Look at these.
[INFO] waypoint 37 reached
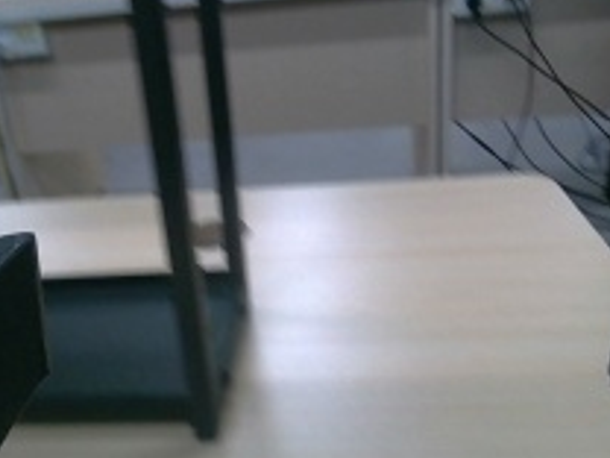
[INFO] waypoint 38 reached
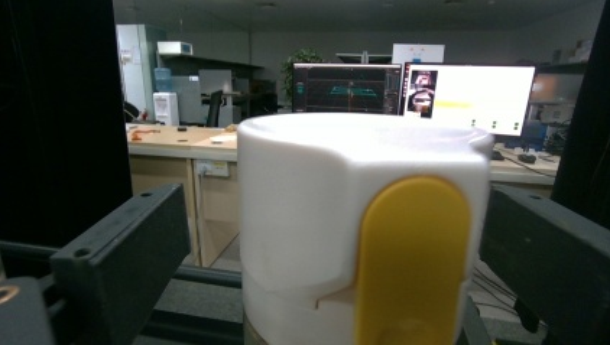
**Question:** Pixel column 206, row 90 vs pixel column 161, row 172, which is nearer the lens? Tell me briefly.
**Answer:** I'd say pixel column 161, row 172.

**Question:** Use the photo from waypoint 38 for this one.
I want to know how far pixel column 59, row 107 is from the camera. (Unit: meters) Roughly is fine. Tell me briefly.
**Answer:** Roughly 1.1 m from the viewpoint.

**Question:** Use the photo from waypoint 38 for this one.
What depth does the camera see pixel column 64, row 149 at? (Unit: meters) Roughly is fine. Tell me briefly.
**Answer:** 1.2 m or so.

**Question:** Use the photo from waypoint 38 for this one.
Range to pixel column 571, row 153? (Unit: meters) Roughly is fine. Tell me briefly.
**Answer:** Roughly 1.0 m.

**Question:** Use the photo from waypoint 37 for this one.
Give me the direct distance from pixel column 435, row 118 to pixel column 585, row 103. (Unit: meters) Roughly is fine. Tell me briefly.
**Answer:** About 0.3 m apart.

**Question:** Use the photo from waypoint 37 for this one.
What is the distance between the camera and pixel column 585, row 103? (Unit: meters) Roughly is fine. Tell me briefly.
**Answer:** That's 1.6 m.

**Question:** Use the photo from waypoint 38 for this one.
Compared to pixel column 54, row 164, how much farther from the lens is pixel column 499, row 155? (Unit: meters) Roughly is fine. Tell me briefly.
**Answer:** About 0.4 m.

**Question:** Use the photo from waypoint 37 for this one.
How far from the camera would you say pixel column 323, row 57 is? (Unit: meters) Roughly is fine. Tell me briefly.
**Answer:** 1.6 m from the camera.

